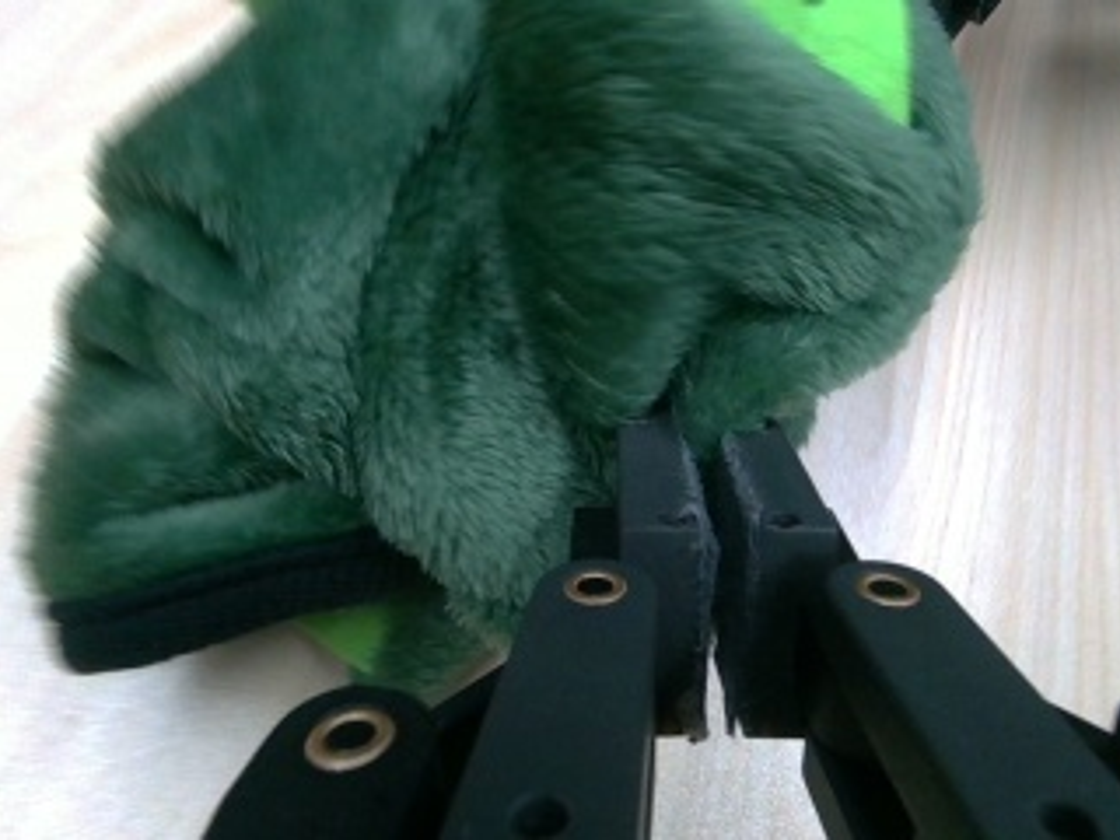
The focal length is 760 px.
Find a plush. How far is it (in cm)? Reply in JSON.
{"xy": [498, 222], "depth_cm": 9.8}
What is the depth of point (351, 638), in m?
0.11
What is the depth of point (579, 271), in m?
0.09
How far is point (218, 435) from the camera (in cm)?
9.6
